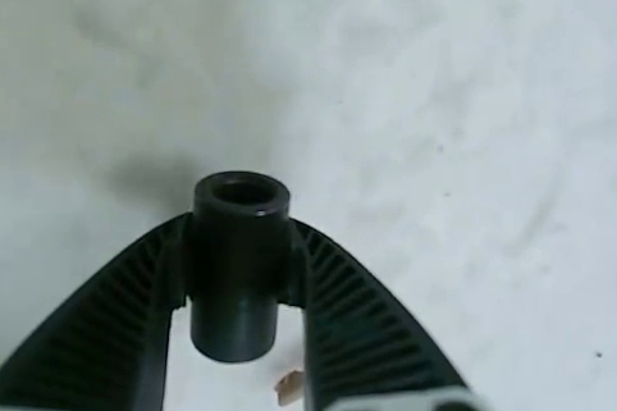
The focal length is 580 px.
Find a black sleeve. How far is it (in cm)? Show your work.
Position in the image: (240, 286)
Edge pixels: (244, 172), (244, 361)
Size in the image = 361 - 172 = 189 px
Actual size ≈ 4.1 cm
Depth = focal length * actual size / size in the image = 580 * 4.1 / 189 = 12.6 cm
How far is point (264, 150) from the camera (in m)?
0.14
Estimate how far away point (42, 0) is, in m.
0.13
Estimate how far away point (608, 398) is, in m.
0.17
